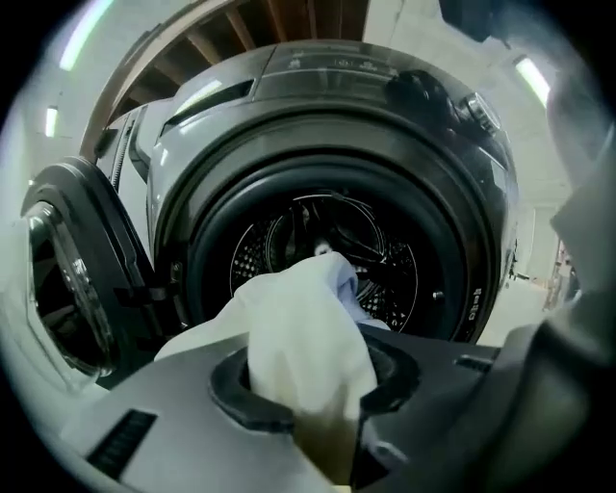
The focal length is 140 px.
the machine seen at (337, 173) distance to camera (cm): 12
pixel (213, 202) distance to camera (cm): 14
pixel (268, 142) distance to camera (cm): 12
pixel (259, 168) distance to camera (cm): 13
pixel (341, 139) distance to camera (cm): 11
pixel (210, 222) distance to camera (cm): 14
